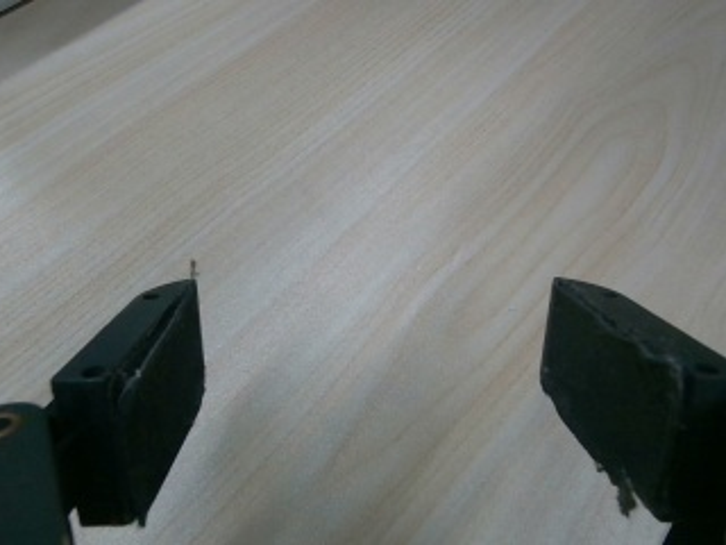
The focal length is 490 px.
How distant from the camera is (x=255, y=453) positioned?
118mm

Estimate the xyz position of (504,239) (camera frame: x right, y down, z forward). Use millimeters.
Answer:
(43, -10, 153)

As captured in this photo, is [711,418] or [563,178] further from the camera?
[563,178]

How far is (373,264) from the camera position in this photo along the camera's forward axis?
5.72 inches

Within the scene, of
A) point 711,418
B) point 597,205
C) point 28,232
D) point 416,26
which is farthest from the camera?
point 416,26

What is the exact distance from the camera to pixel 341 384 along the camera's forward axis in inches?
5.05

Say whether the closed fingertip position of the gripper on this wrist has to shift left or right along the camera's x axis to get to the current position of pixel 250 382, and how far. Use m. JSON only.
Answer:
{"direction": "left", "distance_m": 0.032}

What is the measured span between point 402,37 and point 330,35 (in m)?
0.028

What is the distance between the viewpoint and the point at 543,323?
141 mm

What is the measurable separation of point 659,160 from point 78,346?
0.192 meters

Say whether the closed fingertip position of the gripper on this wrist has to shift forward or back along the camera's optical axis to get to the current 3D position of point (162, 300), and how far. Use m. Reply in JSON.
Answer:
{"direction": "back", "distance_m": 0.029}

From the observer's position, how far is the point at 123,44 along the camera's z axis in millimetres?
180

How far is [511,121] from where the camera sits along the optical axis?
17.7 cm

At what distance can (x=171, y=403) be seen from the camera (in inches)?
3.13

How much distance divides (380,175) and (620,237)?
77mm

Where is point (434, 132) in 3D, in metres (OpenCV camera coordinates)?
(0.024, -0.048, 0.172)

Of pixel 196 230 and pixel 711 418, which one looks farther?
pixel 196 230

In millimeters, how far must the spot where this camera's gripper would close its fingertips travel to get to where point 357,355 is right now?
24

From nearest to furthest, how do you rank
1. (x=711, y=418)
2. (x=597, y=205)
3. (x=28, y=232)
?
1. (x=711, y=418)
2. (x=28, y=232)
3. (x=597, y=205)

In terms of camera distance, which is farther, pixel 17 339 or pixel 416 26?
pixel 416 26

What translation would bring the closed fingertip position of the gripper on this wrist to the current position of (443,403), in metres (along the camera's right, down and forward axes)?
(0.017, 0.026, 0.015)

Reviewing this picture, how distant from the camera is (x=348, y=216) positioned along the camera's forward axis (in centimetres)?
15.3

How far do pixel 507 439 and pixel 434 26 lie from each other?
0.158 meters

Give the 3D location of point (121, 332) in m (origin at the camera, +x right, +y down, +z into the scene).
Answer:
(-0.038, 0.009, 0.075)

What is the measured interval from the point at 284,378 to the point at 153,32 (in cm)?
14.5

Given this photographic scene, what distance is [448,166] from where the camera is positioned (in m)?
0.165

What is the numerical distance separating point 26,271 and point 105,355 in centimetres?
9.0
